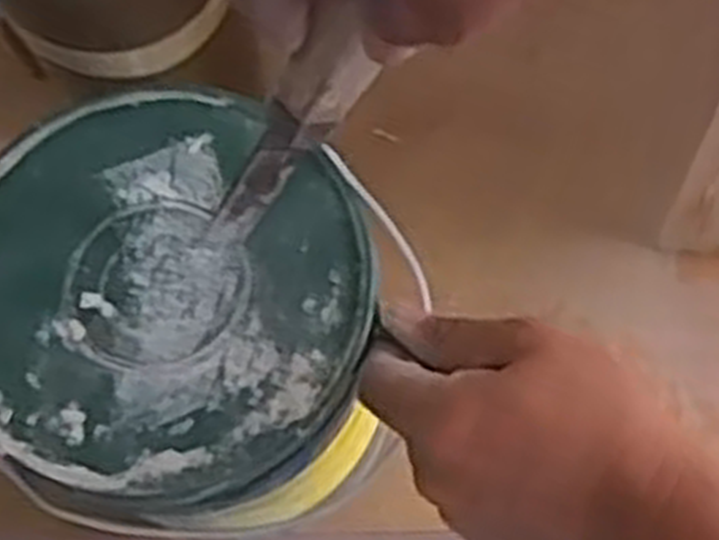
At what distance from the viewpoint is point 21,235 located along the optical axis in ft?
1.691

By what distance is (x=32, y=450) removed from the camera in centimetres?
48.7

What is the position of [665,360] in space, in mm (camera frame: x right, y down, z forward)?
(173, 51, 683)

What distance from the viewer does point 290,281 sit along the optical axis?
50.3 centimetres

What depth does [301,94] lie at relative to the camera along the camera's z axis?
375mm

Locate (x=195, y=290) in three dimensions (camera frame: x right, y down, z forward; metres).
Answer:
(-0.065, 0.008, 0.506)

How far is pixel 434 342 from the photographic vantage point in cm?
48.7

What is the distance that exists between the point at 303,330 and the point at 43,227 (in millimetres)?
115

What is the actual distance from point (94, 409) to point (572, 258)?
317 mm

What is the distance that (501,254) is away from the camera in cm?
71.7

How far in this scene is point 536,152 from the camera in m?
0.735

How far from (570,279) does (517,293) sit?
1.27 inches

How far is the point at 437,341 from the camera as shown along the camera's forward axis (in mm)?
487

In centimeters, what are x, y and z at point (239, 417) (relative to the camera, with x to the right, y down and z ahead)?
(-4.5, 5.6, 48.5)

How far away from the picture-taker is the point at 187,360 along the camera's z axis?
1.629 feet
